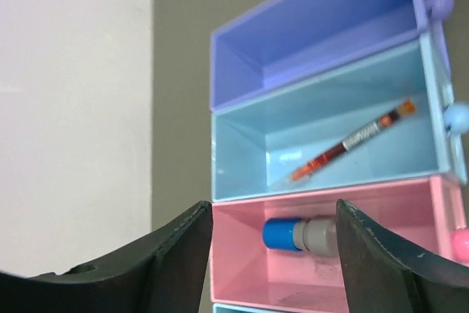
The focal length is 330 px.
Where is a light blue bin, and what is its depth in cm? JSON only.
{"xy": [268, 135], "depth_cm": 32.0}
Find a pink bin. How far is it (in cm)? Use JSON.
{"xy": [252, 275], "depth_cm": 28.1}
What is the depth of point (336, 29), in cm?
28.1
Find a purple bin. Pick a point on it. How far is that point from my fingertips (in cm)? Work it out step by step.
Where the fingertips would meet: pixel (272, 209), depth ≈ 14.9 cm
Purple bin: pixel (346, 13), depth ≈ 26.2 cm
Forward = object depth - fingertip depth = 26.2 - 14.9 = 11.3 cm
Right of the fingertips ≈ 6.1 cm
Down from the fingertips ≈ -14.3 cm
Total distance = √(forward² + right² + down²) = √(11.3² + 6.1² + (-14.3)²) = 19.2 cm
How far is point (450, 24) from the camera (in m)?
0.236
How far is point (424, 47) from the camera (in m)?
0.171
